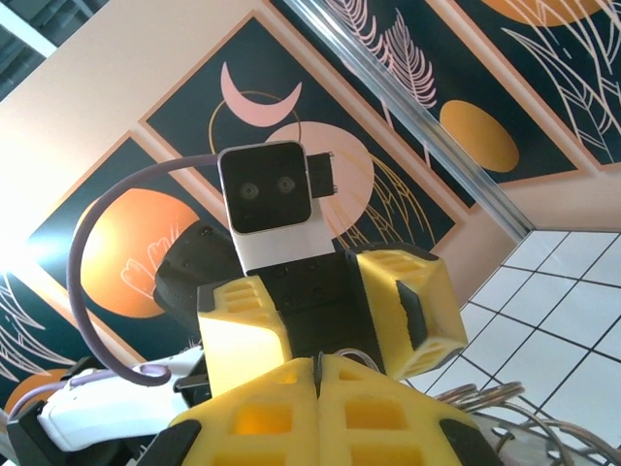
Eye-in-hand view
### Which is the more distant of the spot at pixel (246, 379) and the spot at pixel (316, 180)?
The more distant is the spot at pixel (316, 180).

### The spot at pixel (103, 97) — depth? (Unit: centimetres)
Looks like 73.9 cm.

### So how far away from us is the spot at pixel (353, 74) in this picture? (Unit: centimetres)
Depth: 79.9 cm.

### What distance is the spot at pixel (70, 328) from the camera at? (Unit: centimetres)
That's 75.7 cm.

